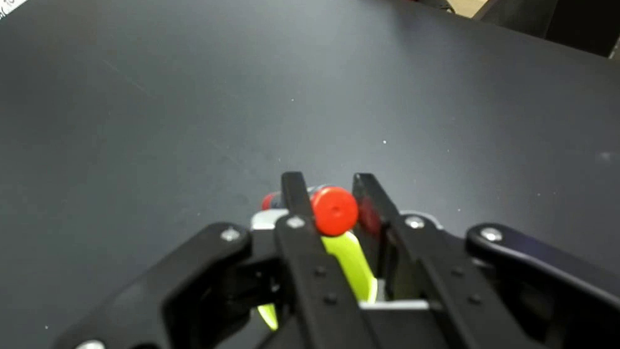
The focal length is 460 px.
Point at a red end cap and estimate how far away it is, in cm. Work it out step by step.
Position in the image: (333, 201)
Opposite edges: (330, 186), (341, 234)
Apparent size = √((341 - 330)² + (234 - 186)²) = 49 px
Real size ≈ 1.6 cm
Distance = focal length × real size / apparent size = 460 × 1.6 / 49 = 15.0 cm
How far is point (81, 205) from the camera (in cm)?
52.4
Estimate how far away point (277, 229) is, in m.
0.12
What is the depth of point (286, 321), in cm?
9.5
